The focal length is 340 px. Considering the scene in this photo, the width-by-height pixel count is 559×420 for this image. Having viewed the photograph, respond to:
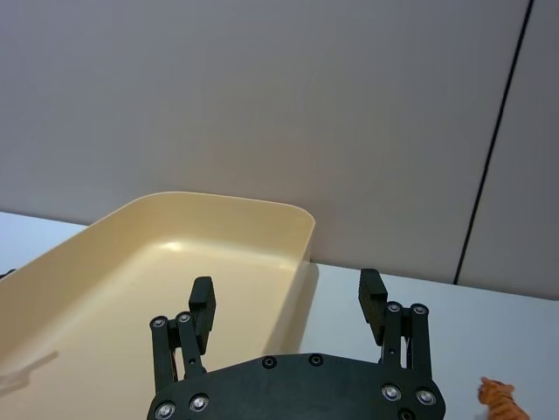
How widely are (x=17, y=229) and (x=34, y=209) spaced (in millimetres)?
52

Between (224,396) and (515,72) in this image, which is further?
(515,72)

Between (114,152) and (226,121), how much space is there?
18.8cm

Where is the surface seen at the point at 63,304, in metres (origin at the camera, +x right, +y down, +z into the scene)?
(-0.234, 0.101, 0.366)

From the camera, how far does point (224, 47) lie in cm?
39.3

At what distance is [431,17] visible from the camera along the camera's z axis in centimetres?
32.9

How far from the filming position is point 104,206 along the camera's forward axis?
549 mm

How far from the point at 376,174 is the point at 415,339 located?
11.65 inches

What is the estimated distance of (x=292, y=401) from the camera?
0.331ft

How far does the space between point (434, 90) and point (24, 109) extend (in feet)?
1.840

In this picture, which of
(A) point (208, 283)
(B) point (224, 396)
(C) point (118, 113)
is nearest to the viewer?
(B) point (224, 396)

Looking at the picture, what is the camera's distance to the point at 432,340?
35.5 cm

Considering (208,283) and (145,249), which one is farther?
(145,249)

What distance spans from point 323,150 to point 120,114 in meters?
0.281

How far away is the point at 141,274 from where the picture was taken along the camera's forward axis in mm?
441

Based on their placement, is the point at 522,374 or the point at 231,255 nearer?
the point at 522,374

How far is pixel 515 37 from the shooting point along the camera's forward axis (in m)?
0.319

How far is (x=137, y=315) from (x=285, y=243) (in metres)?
0.198

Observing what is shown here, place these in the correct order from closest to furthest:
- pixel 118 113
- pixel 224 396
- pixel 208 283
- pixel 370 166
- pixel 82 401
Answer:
pixel 224 396 → pixel 208 283 → pixel 82 401 → pixel 370 166 → pixel 118 113

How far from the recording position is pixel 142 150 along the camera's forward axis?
1.587ft

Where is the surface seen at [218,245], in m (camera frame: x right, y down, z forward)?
(-0.088, 0.050, 0.487)

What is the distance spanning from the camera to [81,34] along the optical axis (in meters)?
0.430

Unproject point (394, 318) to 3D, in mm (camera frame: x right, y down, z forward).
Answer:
(49, 47, 148)
